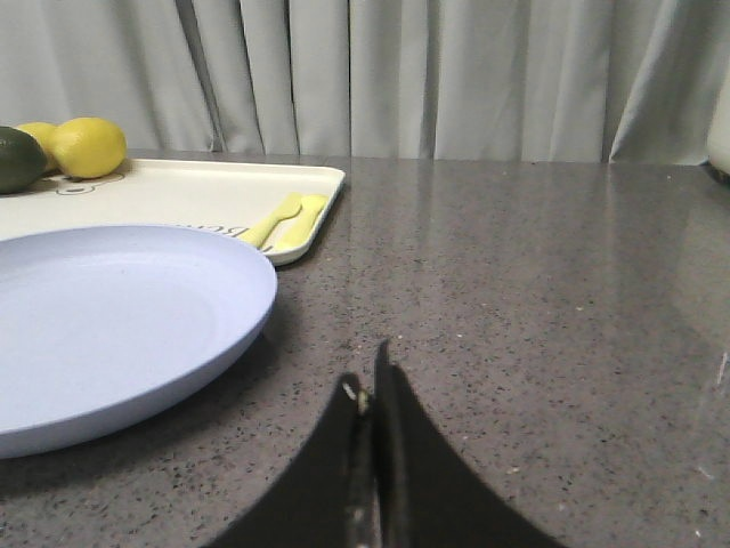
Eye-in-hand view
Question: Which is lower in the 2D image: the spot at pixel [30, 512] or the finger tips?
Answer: The spot at pixel [30, 512].

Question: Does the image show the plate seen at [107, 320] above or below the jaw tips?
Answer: Above.

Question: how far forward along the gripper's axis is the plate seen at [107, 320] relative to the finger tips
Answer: 19.9cm.

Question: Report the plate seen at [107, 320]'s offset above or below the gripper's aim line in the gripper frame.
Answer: Down by 7.8cm.

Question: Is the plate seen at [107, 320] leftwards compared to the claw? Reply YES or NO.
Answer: YES.

